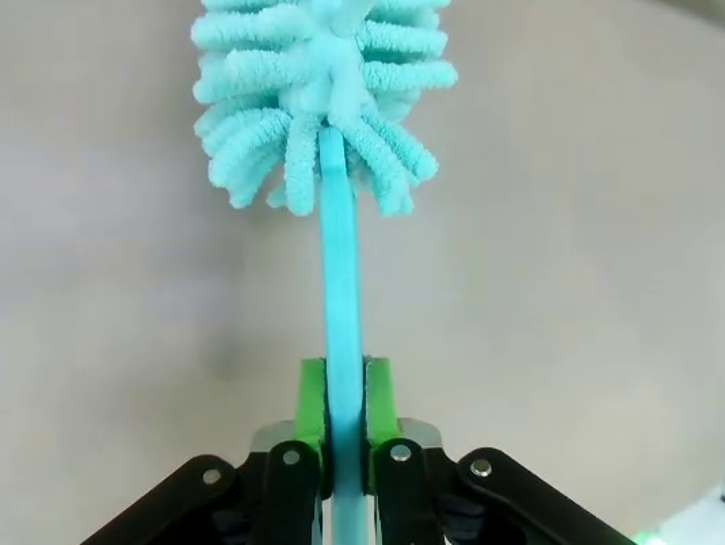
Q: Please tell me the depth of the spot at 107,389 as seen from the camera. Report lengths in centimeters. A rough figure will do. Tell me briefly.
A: The z-distance from the camera to the spot at 107,389 is 21 centimeters.
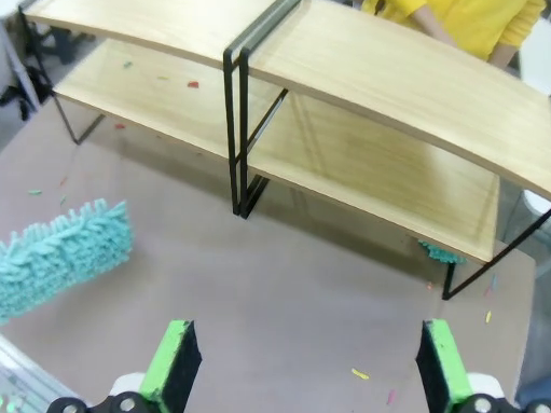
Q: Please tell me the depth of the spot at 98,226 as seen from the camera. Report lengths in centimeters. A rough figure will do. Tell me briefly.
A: The z-distance from the camera to the spot at 98,226 is 49 centimeters.
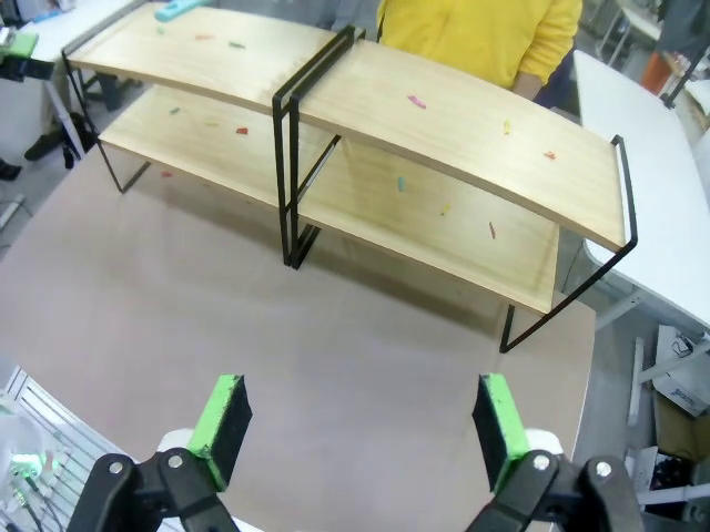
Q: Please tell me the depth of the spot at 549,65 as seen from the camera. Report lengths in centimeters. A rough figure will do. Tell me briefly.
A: The z-distance from the camera to the spot at 549,65 is 78 centimeters.
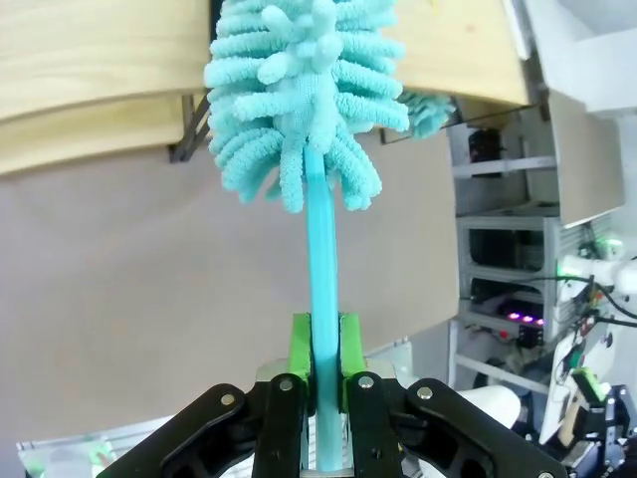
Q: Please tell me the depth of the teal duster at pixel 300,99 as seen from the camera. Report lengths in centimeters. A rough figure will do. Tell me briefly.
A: The z-distance from the camera to the teal duster at pixel 300,99 is 10 centimeters.
